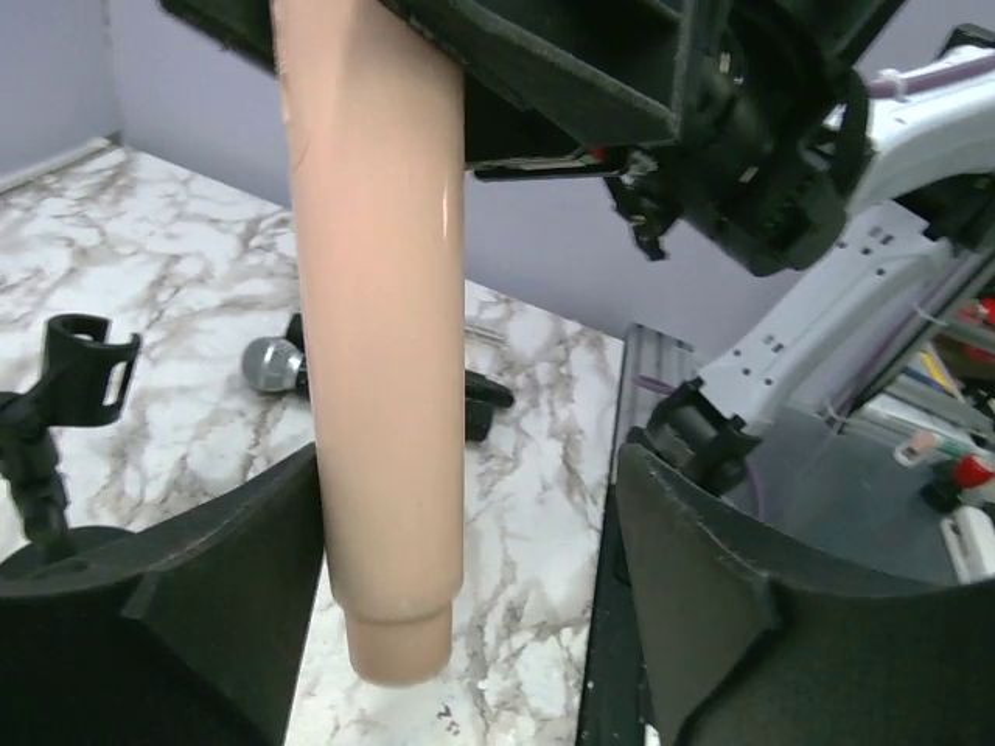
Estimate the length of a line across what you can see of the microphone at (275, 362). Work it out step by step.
Real size ~ 4.9 cm
Edge pixels: (275, 338), (275, 392)
Size in pixels = 392 - 338 = 54 px
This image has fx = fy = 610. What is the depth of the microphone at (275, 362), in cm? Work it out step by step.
Distance from the camera = focal length * real size / size in pixels = 610 * 4.9 / 54 = 55.4 cm
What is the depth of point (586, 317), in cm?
83.7
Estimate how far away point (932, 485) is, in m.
0.74
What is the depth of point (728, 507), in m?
0.10
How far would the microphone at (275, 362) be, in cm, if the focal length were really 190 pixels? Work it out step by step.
Distance from the camera = focal length * real size / size in pixels = 190 * 4.9 / 54 = 17.2 cm
